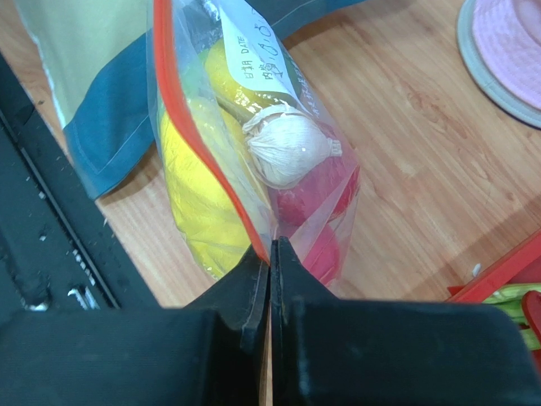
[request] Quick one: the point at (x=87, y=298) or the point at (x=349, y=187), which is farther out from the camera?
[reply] The point at (x=87, y=298)
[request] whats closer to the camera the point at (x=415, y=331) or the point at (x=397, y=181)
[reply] The point at (x=415, y=331)
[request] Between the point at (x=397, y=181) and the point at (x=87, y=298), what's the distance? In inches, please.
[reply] Roughly 13.3 inches
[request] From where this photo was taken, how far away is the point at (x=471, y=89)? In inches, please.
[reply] Roughly 17.0 inches
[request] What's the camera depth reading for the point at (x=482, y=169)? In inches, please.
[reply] Roughly 16.0 inches
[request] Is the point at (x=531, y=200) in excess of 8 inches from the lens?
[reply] Yep
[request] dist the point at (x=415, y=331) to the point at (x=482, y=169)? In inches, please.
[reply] Roughly 17.2 inches
